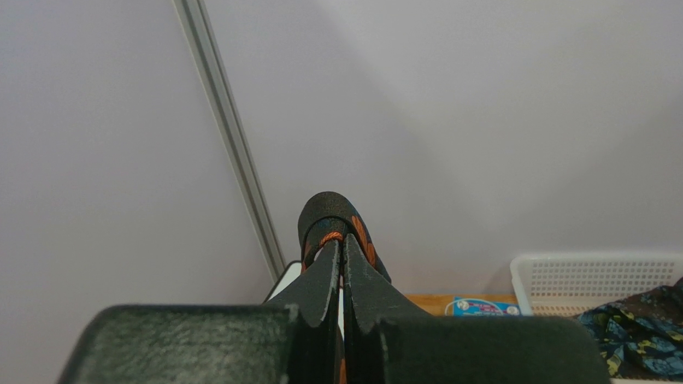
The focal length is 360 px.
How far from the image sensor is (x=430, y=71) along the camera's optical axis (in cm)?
56.3

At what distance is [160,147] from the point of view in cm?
52.1

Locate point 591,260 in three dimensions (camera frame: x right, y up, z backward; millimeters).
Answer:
(479, -131, -668)

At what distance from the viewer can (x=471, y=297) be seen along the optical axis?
757 mm

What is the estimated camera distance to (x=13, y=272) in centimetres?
34.1

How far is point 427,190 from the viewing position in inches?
26.29

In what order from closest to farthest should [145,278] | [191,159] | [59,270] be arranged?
[59,270] → [145,278] → [191,159]

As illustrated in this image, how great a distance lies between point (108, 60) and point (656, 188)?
851 mm

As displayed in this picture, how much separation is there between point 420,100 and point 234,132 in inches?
13.53

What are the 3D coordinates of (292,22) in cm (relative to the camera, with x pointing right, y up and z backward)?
(-7.8, 26.8, -56.3)

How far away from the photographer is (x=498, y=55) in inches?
21.03

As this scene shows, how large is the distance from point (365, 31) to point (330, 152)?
0.22 meters

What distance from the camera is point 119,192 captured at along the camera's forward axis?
45.2cm

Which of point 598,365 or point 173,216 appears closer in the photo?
point 598,365

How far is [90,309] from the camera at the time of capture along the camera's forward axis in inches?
16.24

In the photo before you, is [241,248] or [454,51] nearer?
[454,51]

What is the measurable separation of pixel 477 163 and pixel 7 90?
626 millimetres

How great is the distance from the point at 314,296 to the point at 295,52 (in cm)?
56.8

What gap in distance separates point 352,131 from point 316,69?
0.402 ft

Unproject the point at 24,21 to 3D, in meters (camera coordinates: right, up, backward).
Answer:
(-0.311, 0.167, -0.350)

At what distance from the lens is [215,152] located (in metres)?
0.65

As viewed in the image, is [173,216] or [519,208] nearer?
[173,216]

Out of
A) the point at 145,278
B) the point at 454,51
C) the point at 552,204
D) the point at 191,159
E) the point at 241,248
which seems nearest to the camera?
the point at 145,278
